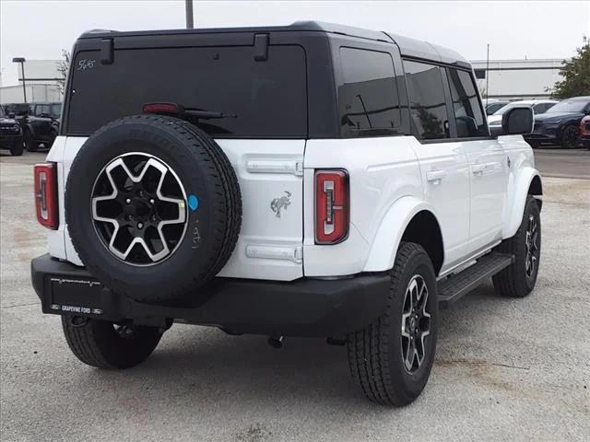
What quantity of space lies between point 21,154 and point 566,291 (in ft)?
75.7

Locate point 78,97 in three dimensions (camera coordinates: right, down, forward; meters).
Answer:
(-1.18, -0.67, 4.12)

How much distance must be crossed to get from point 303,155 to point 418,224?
43.0 inches

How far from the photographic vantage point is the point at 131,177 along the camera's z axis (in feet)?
11.4

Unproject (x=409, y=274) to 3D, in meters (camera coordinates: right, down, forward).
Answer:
(0.59, 0.28, 3.89)

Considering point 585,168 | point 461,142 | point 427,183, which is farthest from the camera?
point 585,168

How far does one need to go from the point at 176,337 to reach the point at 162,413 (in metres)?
1.37

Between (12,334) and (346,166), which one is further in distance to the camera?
(12,334)

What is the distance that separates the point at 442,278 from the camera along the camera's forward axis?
4961 mm

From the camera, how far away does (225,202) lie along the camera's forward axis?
3420 mm

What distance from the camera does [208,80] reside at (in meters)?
3.80

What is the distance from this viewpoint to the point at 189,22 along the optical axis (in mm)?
14953

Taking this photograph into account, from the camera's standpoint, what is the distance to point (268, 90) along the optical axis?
368 cm

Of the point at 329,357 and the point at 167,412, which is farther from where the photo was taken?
the point at 329,357

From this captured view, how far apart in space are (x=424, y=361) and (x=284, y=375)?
2.89 ft

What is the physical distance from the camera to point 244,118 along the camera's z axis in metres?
3.70

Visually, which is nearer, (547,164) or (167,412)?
(167,412)

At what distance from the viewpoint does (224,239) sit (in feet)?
11.3

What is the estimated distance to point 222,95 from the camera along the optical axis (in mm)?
3764

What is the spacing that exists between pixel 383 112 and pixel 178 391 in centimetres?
195

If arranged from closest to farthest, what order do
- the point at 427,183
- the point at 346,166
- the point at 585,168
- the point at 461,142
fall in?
the point at 346,166 → the point at 427,183 → the point at 461,142 → the point at 585,168

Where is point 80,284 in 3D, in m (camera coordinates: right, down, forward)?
(-1.10, 0.33, 3.91)

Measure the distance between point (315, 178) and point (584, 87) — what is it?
4156cm
